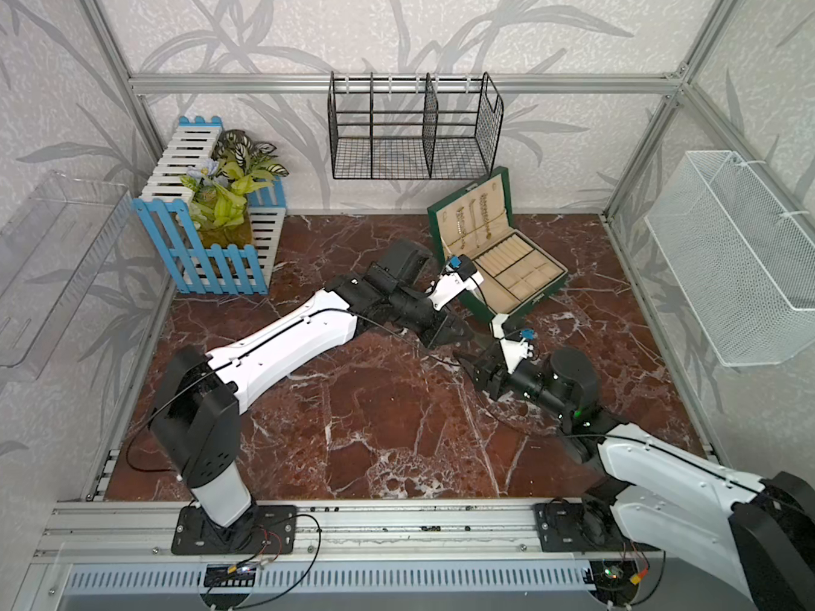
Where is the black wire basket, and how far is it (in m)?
(382, 127), 1.065 m
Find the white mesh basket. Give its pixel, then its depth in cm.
(757, 285), 64.6 cm
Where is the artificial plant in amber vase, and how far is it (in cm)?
(221, 189), 90.4 cm
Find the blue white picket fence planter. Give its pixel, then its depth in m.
(164, 210), 0.867 m
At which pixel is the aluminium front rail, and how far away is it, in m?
(105, 531), 0.763 m
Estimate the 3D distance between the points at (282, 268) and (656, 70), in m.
0.965
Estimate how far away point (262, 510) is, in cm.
76.4
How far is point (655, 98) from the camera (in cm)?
101.3
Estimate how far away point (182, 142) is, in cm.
102.4
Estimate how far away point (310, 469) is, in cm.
81.6
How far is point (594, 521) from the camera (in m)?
0.653
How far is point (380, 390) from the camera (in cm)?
91.0
